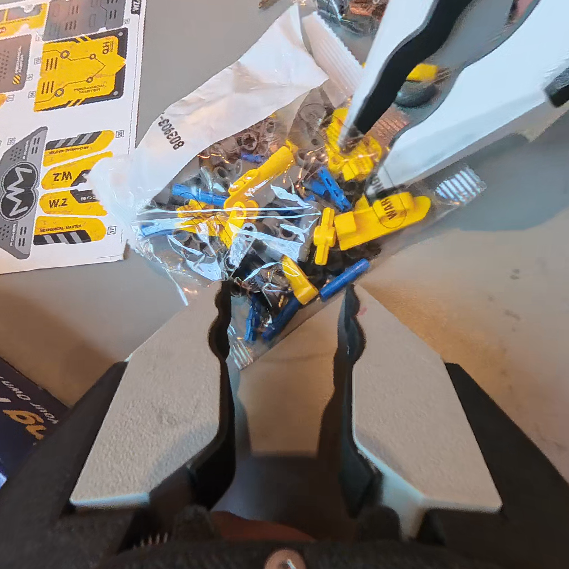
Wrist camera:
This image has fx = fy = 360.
Looking at this photo, what's the depth of pixel (119,123)? Give it in centimeters. No need to be exact. Answer in JSON.
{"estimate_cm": 21}

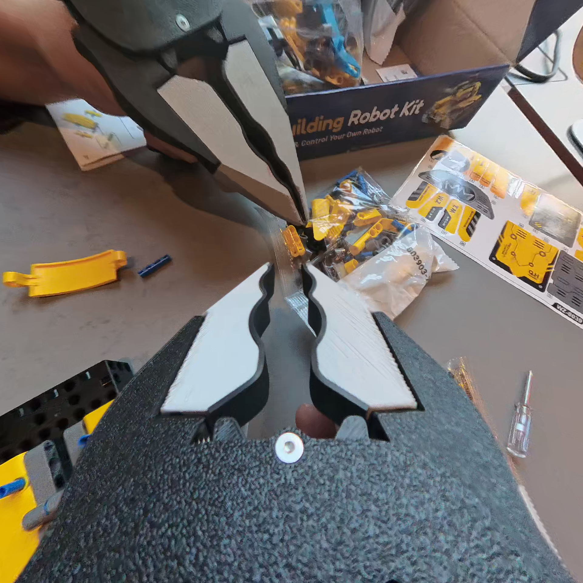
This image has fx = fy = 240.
Looking at this photo, what's the depth of pixel (513,165)? Give it in centimeters. No need to be exact. Answer in JSON.
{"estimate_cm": 26}

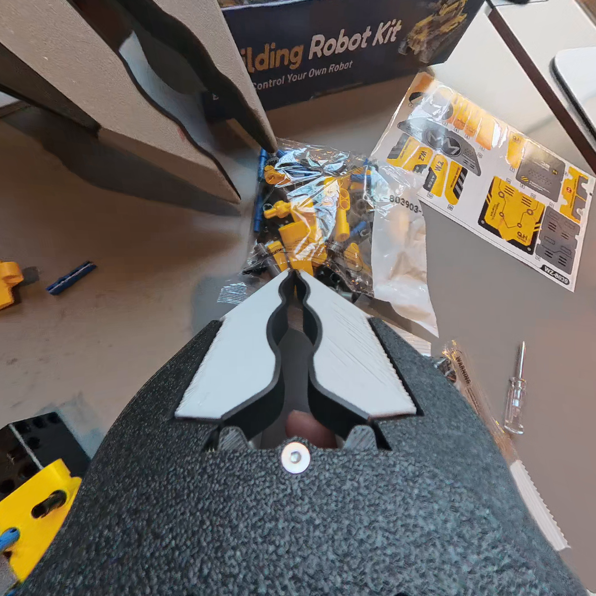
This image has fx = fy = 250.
Looking at this photo, what's the depth of pixel (468,353)? Give it in centimeters. No need to be exact. Answer in JSON.
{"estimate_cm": 17}

